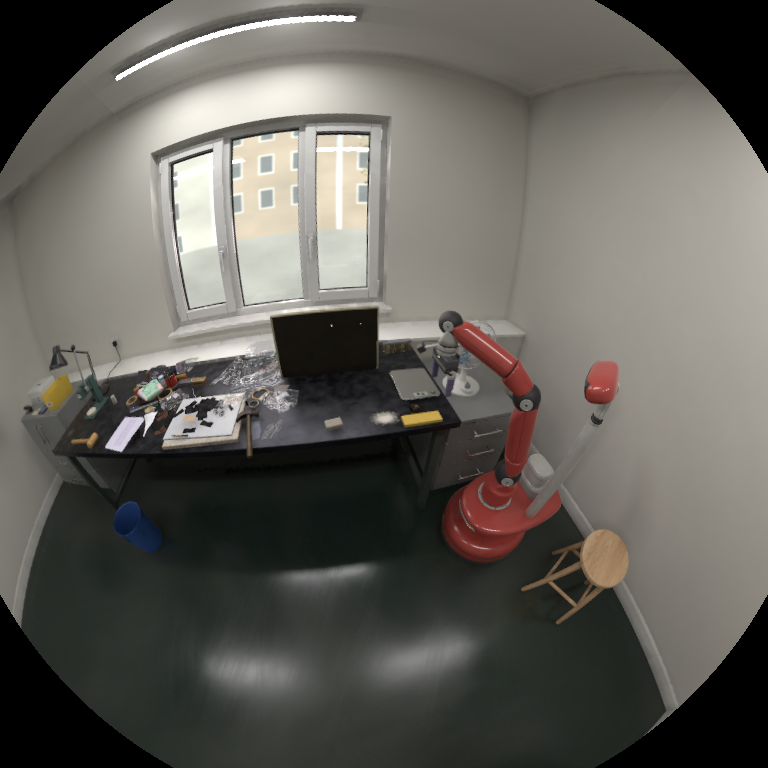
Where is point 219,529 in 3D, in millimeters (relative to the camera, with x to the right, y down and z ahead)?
(-974, 861, 1184)

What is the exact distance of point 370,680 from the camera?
614 millimetres

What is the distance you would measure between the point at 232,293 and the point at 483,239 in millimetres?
1654

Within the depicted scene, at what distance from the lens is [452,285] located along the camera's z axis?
5.370 ft

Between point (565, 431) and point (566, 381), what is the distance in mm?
319

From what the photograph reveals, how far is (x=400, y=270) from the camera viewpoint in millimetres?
1512

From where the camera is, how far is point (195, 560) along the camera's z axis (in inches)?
38.67

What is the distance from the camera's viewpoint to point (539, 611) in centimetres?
82.1

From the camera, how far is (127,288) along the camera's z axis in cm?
106.5

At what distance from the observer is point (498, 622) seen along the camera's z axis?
82.1 cm

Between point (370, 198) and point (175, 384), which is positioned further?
point (370, 198)

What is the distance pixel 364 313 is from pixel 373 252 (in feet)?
2.077

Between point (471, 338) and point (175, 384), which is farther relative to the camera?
point (175, 384)

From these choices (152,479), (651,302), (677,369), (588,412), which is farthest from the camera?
(152,479)

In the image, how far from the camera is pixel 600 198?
796 mm

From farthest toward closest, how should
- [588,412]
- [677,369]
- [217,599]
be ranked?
[588,412]
[217,599]
[677,369]

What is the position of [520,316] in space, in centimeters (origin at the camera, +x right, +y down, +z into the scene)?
(99.9, -49.4, 171.2)

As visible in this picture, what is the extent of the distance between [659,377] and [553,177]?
1302 millimetres

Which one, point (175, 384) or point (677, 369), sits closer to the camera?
point (677, 369)

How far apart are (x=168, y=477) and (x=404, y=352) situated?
6.249ft

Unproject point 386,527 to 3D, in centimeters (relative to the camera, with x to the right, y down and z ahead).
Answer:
(1.4, 79.7, 131.9)

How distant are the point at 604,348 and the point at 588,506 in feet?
3.094

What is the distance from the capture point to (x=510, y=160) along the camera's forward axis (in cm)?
116.3
